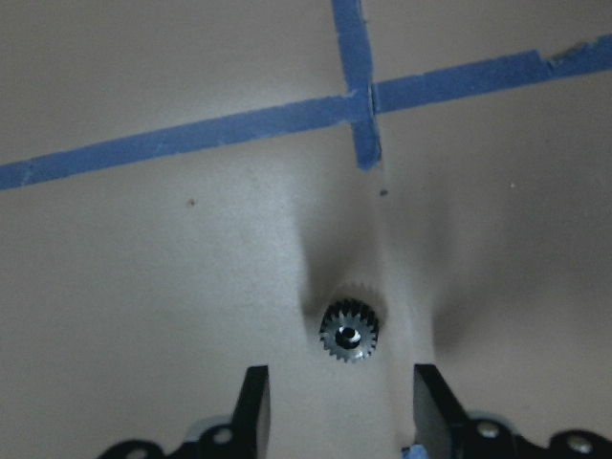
(1) What distance is there between the surface at 316,224 and the surface at 442,24? [cm] Just the number.
Solution: 7.8
(2) The surface at 165,307 — depth? [cm] Just the number.
Solution: 18.8
(3) Say whether the surface at 316,224 is located less than 9.1 centimeters from the camera that shot this.
Solution: No
(4) Compute the depth of the surface at 114,103 in camera coordinates. [cm] Just the number.
Solution: 16.7
(5) What's the distance from my viewpoint to the surface at 545,131? [cm] Just the number.
Solution: 14.1
(6) Please tell me the depth of the surface at 442,24 as seen from the camera. [cm] Just the number.
Solution: 13.8
(7) How long would a straight line from the surface at 545,131 to the surface at 165,307 be? [cm] Just the number.
Solution: 15.7
(8) I need to know if the surface at 217,199 is closer than 8 centimeters to the camera.
Solution: No
